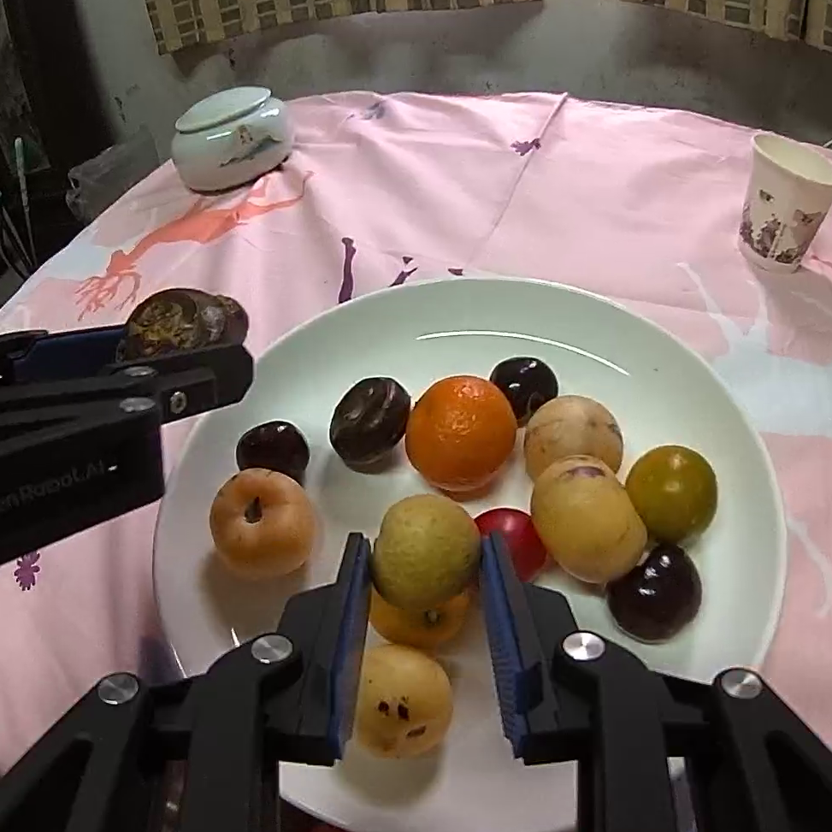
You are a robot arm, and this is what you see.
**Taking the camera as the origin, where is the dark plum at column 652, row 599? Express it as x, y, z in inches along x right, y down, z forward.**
(3.0, 2.5, 6.4)

